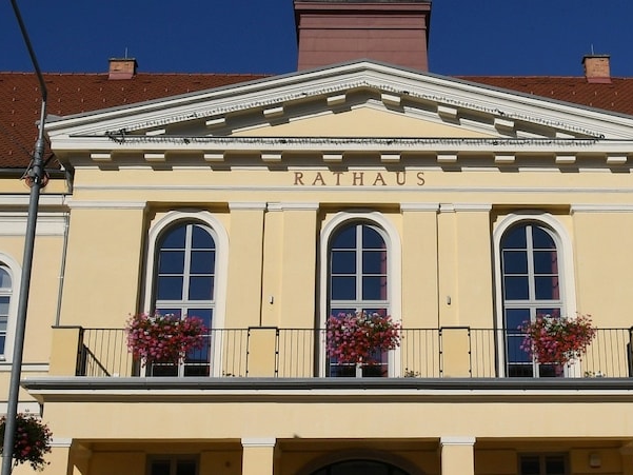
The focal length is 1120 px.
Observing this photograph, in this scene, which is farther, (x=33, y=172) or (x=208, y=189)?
(x=208, y=189)

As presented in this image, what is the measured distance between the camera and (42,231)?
2044cm

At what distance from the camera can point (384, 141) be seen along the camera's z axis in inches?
772

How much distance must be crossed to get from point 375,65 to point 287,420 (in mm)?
6656

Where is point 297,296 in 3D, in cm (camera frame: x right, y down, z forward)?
(-32, 100, 1900)

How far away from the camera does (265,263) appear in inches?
761

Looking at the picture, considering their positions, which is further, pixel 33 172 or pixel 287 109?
pixel 287 109

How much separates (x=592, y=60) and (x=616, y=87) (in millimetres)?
1310

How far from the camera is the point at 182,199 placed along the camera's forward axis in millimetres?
19719

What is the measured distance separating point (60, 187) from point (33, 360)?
3225 millimetres

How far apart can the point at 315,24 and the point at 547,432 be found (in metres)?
11.9

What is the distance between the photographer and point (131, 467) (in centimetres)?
1858

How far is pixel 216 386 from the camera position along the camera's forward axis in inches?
684

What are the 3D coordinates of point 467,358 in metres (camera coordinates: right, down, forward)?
(2.43, 1.95, 17.95)

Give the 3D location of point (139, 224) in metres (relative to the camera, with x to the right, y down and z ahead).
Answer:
(-3.07, -0.22, 19.49)

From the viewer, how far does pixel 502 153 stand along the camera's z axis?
64.5 ft

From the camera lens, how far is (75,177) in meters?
19.8

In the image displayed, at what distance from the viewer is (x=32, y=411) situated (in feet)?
63.1

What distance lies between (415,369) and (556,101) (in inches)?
213

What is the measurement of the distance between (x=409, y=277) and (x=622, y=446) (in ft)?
14.8
